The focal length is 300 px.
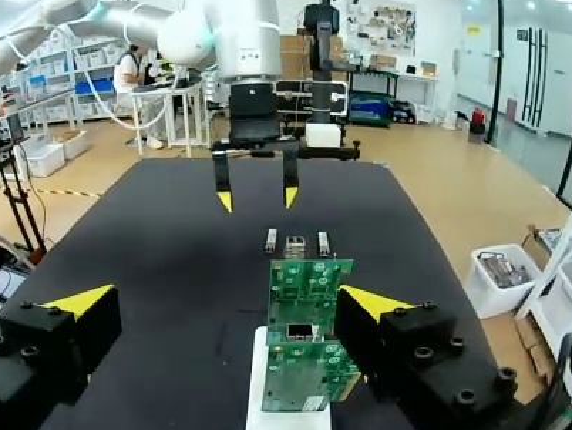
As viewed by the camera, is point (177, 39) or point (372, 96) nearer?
point (177, 39)

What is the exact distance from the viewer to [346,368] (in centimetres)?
18.5

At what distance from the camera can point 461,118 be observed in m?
3.852

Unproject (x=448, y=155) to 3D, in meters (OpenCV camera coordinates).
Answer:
(1.819, -0.588, 2.917)

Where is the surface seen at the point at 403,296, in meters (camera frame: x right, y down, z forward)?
(0.167, 0.116, 0.390)

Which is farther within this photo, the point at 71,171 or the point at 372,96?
the point at 372,96

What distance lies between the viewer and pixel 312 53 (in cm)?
233.3

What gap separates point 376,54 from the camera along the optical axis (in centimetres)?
370.0

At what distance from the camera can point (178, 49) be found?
14.97 inches

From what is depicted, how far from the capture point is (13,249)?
618 mm

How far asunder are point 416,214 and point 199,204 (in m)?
0.435

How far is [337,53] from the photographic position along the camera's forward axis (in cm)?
303.7

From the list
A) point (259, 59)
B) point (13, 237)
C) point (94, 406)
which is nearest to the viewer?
point (94, 406)

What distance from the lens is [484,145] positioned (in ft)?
10.884

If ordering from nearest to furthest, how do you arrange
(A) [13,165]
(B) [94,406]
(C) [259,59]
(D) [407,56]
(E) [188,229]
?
(B) [94,406]
(C) [259,59]
(E) [188,229]
(A) [13,165]
(D) [407,56]

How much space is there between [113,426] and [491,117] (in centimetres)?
463.7

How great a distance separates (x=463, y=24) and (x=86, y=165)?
17.788ft

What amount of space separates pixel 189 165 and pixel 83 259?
39.1 cm

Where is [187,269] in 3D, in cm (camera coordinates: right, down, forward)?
(-14.2, 8.3, 41.8)

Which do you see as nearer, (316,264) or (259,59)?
(316,264)

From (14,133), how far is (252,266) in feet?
4.629

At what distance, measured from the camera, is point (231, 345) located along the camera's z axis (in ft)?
1.044

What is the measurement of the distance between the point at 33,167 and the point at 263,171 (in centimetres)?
280.3
